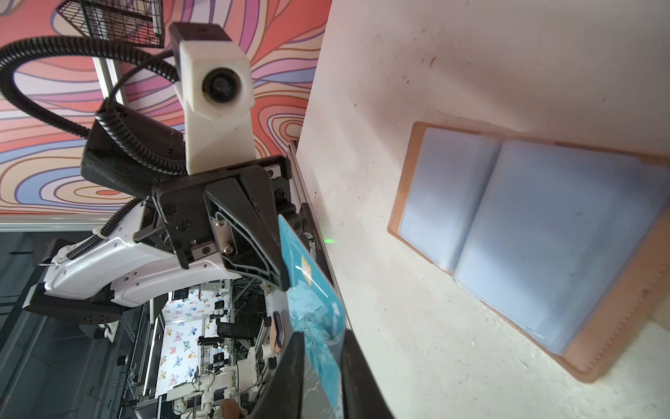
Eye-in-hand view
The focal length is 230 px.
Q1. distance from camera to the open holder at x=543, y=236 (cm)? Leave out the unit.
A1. 13.0

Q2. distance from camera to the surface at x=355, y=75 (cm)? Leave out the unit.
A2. 33.4

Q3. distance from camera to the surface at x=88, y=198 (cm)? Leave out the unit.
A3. 59.9

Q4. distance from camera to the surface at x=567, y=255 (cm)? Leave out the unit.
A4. 12.1

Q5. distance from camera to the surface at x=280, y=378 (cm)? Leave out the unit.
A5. 6.8

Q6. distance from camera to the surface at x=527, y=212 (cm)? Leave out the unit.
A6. 13.6

